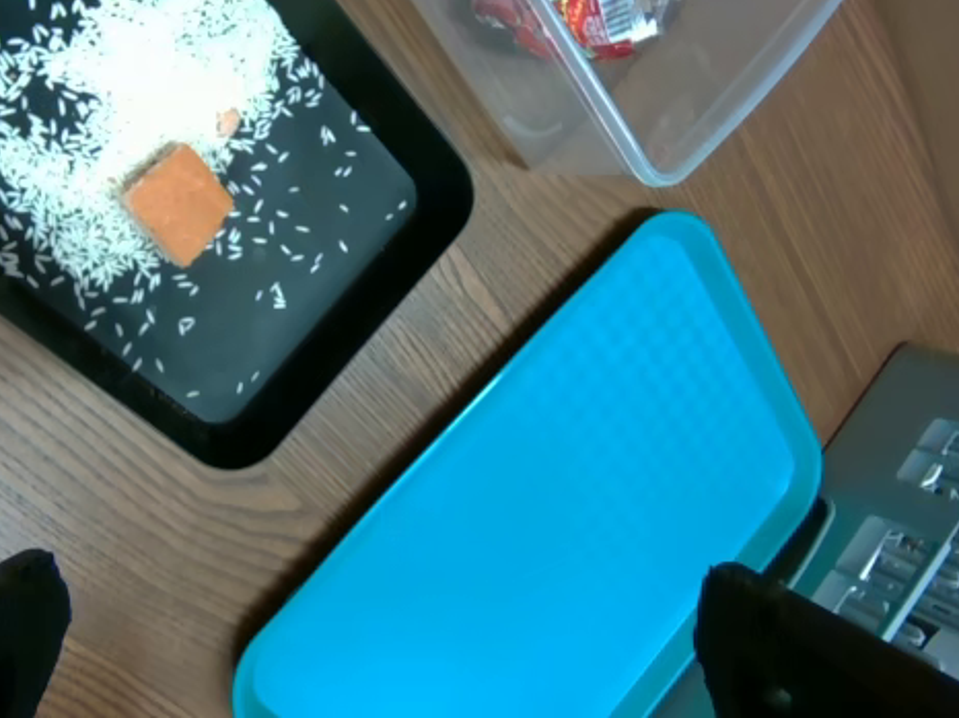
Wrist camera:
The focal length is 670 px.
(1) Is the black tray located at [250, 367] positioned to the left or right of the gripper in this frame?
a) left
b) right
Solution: a
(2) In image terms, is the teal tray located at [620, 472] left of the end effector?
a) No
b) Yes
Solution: a
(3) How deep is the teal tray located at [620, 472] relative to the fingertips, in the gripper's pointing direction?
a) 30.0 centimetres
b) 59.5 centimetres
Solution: a
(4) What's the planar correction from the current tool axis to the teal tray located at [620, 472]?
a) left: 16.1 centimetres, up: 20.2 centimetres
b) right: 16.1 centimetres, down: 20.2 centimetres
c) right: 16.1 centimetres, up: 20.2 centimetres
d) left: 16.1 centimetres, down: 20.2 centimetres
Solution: b
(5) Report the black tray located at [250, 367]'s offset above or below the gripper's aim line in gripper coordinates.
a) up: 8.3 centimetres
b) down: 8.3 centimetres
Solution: b
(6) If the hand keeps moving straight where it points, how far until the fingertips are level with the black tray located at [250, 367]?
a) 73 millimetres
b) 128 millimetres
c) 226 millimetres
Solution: c
